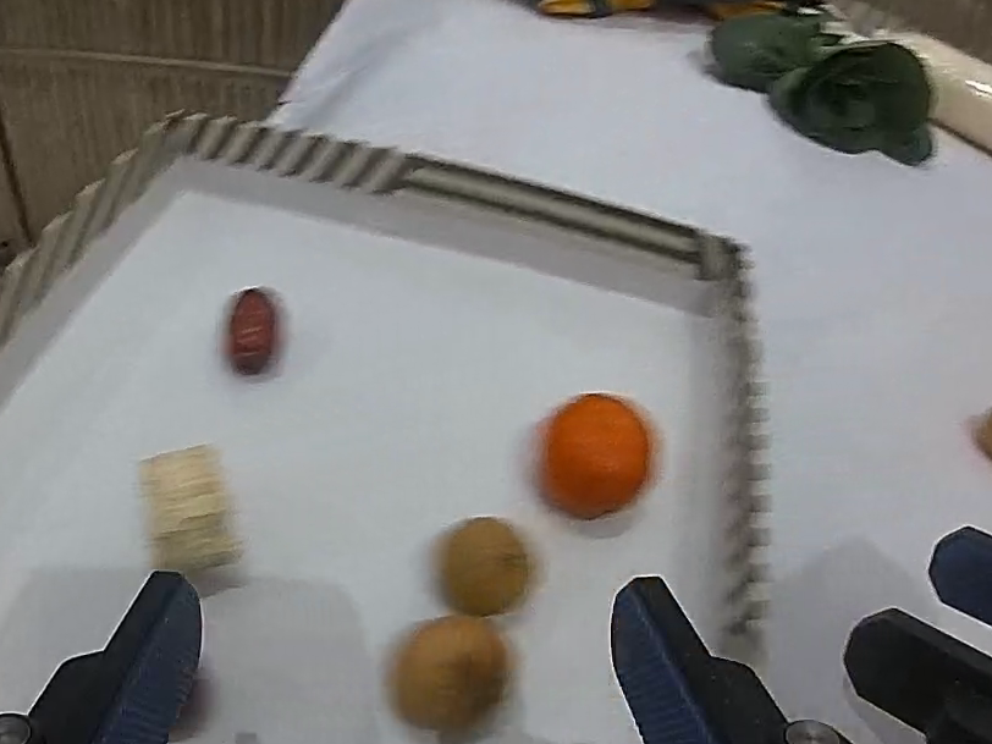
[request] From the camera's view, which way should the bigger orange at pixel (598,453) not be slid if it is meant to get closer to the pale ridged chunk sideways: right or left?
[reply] Right
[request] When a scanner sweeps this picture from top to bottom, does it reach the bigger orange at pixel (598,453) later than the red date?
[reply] Yes
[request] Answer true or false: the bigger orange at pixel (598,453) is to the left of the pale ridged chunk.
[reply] False
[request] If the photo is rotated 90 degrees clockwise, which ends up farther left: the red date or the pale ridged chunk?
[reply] The pale ridged chunk
